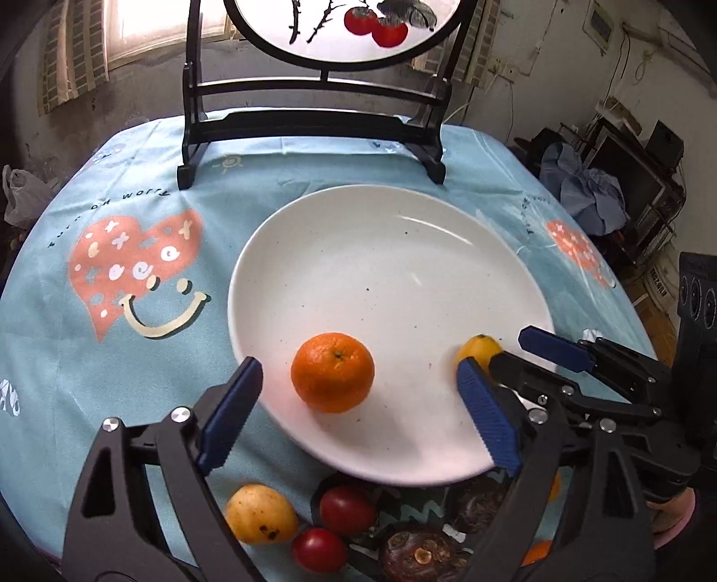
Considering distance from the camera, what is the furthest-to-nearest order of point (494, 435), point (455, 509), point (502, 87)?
1. point (502, 87)
2. point (455, 509)
3. point (494, 435)

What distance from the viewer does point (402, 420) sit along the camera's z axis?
0.16 meters

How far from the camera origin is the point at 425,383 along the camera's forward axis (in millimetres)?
177

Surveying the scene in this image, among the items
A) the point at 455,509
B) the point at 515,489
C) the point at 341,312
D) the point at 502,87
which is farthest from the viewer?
the point at 502,87

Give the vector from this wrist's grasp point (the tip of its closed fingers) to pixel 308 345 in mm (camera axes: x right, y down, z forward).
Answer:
(-27, -1, 15)

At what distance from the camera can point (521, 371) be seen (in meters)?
0.12

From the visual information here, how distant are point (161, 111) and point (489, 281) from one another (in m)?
1.09

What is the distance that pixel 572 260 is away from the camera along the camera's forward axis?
0.31 meters

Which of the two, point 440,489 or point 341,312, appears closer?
point 440,489

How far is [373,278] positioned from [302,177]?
157 mm

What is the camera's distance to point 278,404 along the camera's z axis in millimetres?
129

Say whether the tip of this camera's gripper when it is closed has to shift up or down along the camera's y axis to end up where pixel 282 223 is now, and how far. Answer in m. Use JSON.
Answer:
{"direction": "up", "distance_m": 0.084}

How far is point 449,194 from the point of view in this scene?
35.8 cm

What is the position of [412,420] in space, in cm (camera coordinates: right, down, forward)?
(3.4, 8.8, 15.9)

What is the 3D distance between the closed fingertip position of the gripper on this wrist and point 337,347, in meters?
0.02

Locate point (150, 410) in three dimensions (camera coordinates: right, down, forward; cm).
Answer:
(-13.5, 8.2, 12.6)

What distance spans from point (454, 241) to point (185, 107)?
352 mm

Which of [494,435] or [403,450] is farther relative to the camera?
[403,450]

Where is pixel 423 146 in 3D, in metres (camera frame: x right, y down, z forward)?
(0.102, -0.216, 0.387)

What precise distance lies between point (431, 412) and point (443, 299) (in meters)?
0.10

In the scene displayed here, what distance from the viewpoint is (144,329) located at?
0.16 meters

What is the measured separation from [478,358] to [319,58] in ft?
1.19

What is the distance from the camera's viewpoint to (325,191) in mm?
241

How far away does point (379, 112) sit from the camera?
88.6 centimetres

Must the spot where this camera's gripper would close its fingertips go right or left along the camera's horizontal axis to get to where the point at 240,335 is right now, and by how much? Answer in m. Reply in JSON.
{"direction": "left", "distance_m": 0.067}

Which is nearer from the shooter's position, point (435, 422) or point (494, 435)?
point (494, 435)

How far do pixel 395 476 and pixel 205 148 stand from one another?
43.1cm
